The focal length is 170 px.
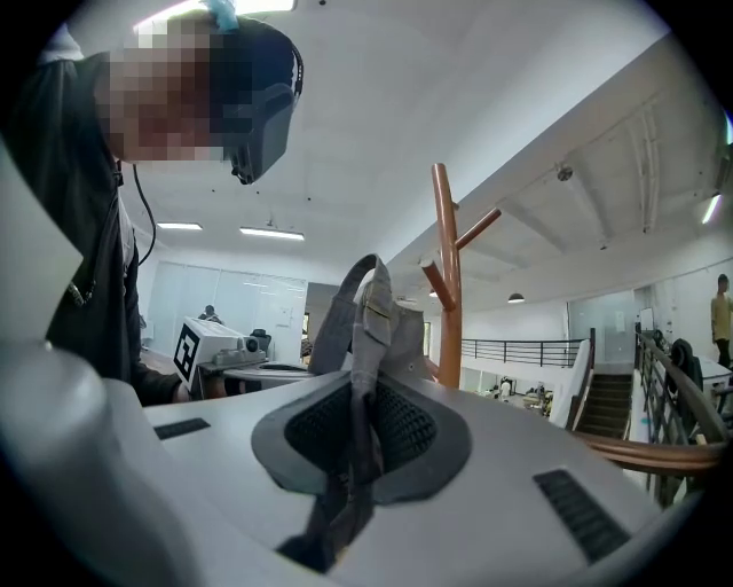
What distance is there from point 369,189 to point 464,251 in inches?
124.19

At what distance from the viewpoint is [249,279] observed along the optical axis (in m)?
3.475

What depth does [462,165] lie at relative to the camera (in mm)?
891

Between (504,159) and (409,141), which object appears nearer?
(504,159)

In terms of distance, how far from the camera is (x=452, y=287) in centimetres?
24.5

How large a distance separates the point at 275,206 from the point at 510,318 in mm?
7750

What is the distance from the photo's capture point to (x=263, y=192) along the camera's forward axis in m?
2.717

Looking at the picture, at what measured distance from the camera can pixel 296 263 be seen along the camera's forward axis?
12.695 feet

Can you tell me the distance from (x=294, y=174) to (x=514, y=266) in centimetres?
655.8

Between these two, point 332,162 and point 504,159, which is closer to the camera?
point 504,159

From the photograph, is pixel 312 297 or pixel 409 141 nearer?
pixel 409 141

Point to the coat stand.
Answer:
(447, 275)

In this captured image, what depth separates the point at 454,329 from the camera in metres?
0.233

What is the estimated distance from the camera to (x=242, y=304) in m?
3.340

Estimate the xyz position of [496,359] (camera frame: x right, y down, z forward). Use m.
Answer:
(4.848, 2.584, 5.414)

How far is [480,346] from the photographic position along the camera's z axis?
6197mm

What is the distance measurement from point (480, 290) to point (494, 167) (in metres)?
6.844

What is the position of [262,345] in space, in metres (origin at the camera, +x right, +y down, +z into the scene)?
(-2.082, 1.094, 3.075)
